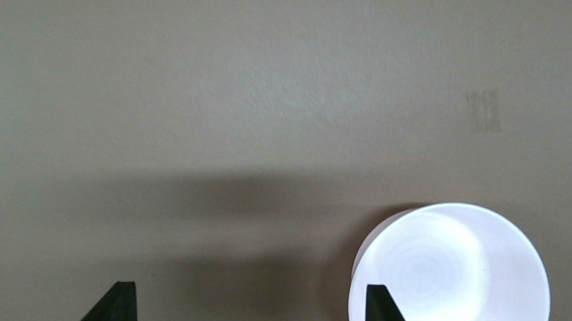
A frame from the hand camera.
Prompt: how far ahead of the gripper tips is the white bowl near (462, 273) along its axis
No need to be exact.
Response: 10 cm

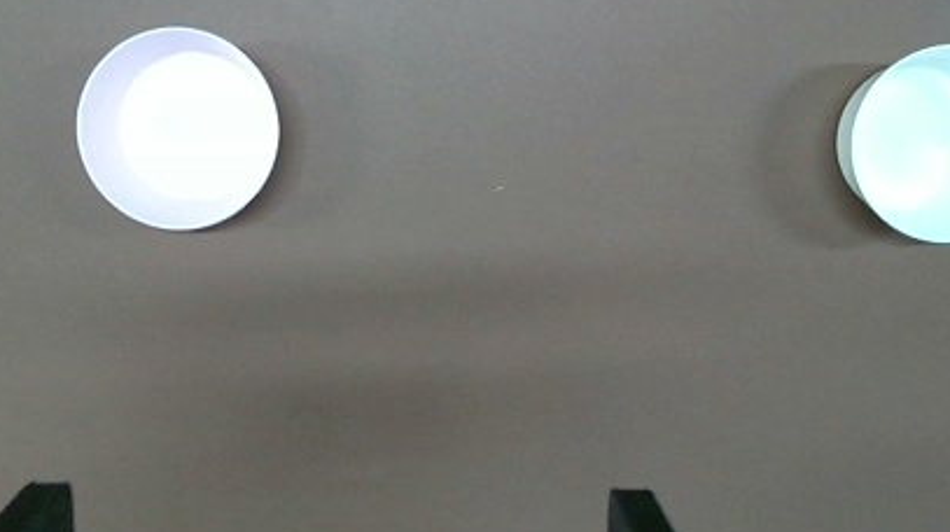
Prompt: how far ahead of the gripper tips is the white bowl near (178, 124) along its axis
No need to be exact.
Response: 41 cm

